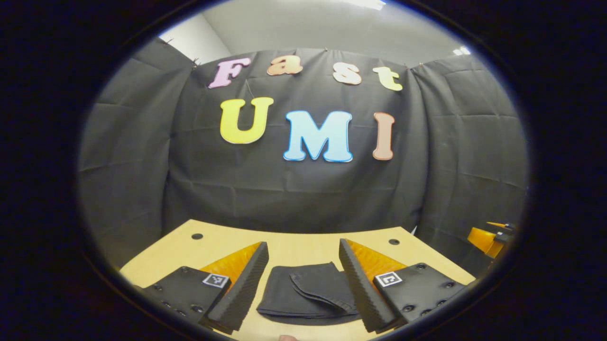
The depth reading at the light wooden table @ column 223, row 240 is 56.5 cm.
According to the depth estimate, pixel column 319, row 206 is 85.1 cm from the camera.
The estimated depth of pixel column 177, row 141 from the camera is 89.5 cm.
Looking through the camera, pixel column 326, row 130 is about 82.6 cm away.
